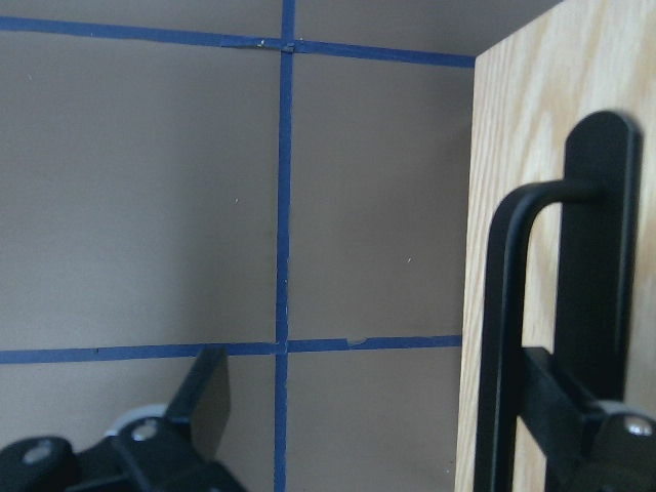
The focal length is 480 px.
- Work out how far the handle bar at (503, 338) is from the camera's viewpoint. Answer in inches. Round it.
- Maybe 5 inches.
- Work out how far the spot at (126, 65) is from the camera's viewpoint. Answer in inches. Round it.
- Maybe 14 inches.
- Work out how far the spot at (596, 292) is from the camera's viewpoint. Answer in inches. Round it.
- Maybe 7 inches.
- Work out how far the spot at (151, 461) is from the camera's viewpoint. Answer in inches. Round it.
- Maybe 4 inches.
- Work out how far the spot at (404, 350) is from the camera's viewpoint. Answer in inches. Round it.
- Maybe 16 inches.
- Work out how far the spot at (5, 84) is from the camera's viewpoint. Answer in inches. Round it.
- Maybe 13 inches.
